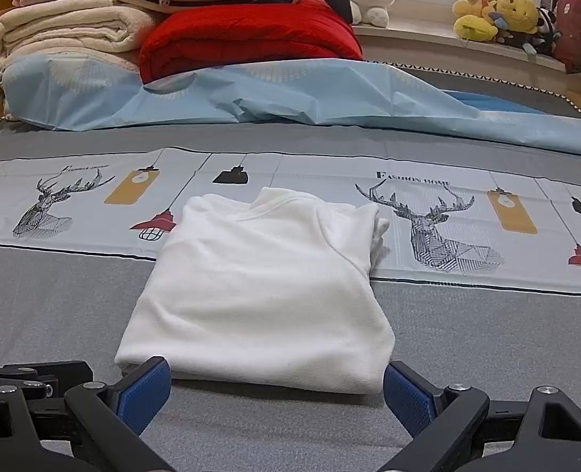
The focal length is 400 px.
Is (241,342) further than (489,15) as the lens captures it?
No

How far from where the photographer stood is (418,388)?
0.103 meters

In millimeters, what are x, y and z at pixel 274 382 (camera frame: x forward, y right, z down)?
(310, -13, 118)

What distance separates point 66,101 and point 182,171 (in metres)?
0.545

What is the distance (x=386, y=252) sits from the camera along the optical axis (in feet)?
1.581

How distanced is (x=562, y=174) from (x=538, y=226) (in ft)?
0.854

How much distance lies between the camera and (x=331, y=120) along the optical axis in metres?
0.837

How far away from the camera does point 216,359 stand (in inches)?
12.64

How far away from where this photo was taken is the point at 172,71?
0.947 meters

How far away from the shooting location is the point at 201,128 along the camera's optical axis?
86.2 cm

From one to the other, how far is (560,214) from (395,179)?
0.293 m

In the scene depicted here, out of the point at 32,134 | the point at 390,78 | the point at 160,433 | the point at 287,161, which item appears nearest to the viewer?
the point at 160,433

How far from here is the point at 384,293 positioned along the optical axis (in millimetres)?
422

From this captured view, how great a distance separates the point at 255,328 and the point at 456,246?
0.978 ft

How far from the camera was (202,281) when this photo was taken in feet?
1.239

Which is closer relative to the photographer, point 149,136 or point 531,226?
point 531,226

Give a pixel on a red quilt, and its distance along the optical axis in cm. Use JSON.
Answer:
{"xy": [250, 37], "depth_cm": 85.9}

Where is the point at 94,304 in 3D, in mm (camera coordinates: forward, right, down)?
(416, -225, 76)
